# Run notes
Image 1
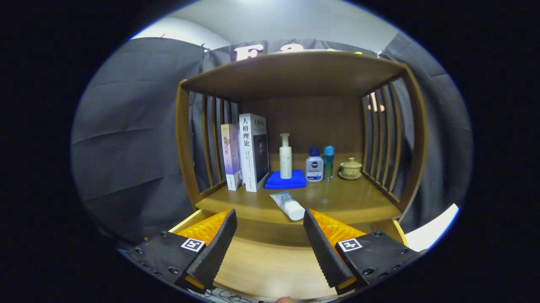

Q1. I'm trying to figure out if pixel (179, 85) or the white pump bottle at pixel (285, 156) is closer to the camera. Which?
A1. Pixel (179, 85)

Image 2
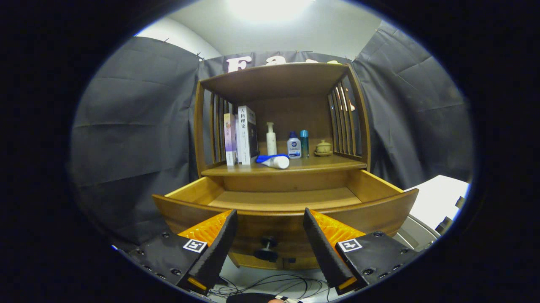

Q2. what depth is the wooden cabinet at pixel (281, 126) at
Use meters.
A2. 0.706 m

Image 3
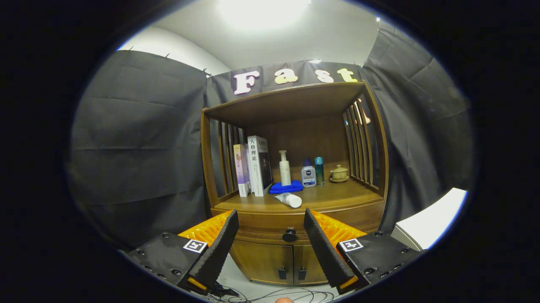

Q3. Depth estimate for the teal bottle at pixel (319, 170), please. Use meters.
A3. 0.562 m

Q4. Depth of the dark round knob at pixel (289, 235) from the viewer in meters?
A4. 0.312 m

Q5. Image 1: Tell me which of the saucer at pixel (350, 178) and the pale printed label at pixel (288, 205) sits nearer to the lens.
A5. The pale printed label

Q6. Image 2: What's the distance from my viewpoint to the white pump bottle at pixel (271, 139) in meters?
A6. 0.615 m

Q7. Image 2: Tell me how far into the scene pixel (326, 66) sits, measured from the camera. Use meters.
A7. 0.346 m

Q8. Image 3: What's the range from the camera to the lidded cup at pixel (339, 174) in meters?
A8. 0.537 m

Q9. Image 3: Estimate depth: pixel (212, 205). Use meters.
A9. 0.416 m

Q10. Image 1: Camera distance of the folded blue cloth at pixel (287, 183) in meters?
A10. 0.427 m

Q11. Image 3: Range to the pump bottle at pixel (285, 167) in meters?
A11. 0.592 m

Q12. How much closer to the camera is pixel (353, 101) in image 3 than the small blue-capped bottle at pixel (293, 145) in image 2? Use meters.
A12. 0.172 m

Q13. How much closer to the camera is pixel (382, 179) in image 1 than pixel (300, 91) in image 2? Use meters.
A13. 0.275 m

